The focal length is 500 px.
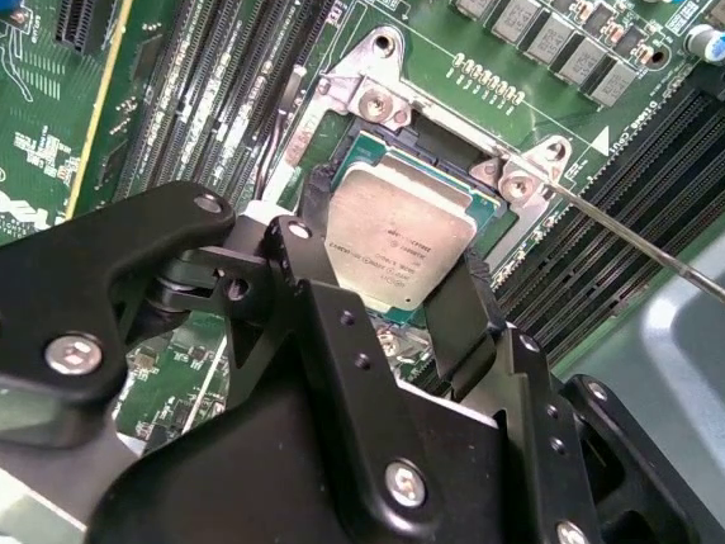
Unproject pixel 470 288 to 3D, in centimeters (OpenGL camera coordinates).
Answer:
(3.0, -0.4, -13.8)

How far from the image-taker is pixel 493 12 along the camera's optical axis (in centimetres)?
11.7

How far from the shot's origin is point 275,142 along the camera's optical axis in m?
0.14

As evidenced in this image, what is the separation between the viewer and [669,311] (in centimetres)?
16.5

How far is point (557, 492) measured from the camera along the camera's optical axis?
78mm

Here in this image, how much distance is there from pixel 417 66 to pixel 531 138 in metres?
0.04

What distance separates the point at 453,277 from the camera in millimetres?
151

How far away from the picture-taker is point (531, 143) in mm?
139

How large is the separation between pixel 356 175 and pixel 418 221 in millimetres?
22

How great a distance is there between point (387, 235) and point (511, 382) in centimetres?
5.9

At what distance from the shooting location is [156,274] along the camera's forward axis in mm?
99

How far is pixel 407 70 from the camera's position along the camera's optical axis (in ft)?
0.42

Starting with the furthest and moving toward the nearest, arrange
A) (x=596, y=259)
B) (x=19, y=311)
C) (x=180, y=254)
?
1. (x=596, y=259)
2. (x=180, y=254)
3. (x=19, y=311)

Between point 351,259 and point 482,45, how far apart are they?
0.07 meters

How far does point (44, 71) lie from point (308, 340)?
0.358 feet

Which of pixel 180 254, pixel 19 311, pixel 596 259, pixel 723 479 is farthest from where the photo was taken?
pixel 596 259

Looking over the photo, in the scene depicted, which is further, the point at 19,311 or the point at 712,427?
the point at 712,427

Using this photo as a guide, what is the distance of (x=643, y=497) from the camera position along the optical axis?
0.10 meters

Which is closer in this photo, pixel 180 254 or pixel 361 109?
pixel 180 254

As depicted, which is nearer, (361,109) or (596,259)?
(361,109)

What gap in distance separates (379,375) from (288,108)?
8.4cm

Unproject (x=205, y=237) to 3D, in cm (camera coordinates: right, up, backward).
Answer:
(-3.2, 0.7, -10.1)

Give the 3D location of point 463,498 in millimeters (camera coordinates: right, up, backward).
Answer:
(15, -34, -75)
